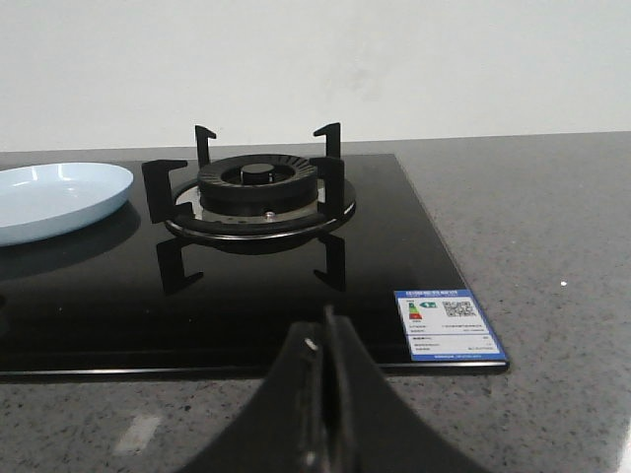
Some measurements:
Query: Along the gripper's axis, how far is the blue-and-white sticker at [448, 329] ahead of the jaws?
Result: Around 4.9 in to go.
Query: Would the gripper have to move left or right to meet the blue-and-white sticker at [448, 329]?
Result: Right!
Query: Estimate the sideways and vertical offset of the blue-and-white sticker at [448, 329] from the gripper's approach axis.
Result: You'd move 2.7 in to the right and 2.8 in down.
